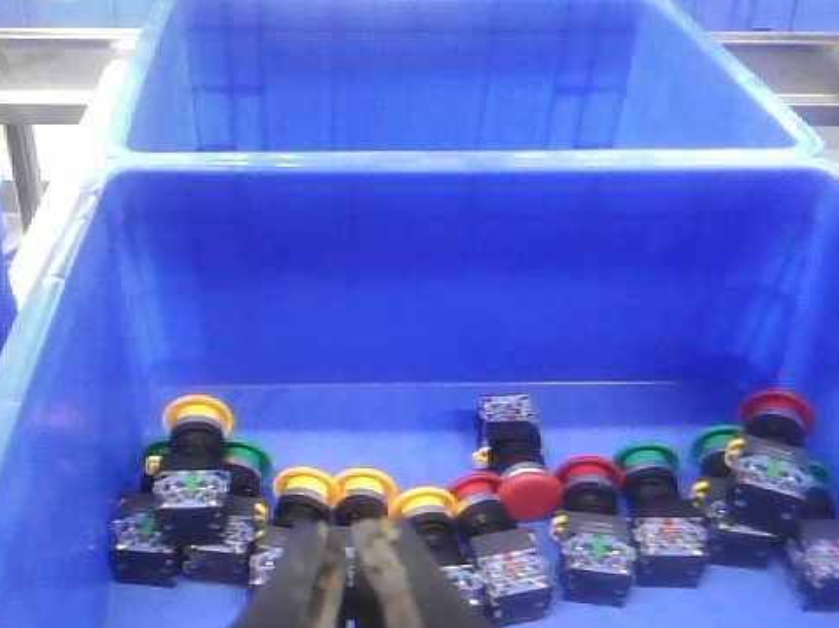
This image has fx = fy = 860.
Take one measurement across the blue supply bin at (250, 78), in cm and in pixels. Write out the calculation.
Actual size: about 42.5 cm
Edges: (131, 74), (757, 79)
Apparent size = sqrt((757 - 131)^2 + (79 - 74)^2) = 626 px
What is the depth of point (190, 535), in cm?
43.4
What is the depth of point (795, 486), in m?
0.44
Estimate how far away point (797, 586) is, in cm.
45.1
